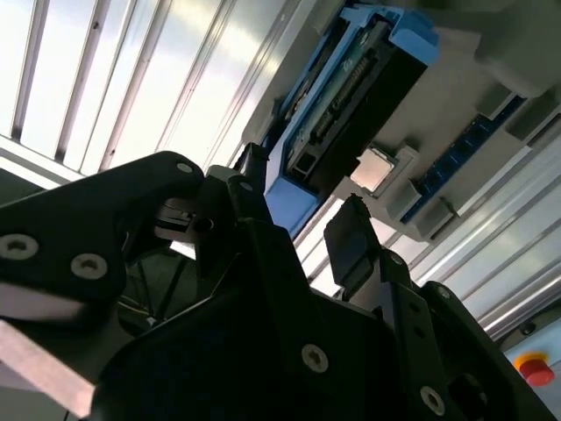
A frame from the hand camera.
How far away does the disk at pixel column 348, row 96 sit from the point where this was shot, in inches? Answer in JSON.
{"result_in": 5.2}
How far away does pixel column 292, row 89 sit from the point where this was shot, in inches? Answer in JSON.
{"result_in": 10.2}
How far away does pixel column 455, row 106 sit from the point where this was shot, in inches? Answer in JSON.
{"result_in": 10.8}
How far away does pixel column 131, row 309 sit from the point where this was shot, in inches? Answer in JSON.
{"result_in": 58.5}
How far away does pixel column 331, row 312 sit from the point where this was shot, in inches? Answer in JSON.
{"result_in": 3.4}
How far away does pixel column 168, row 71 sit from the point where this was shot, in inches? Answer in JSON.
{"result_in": 11.0}
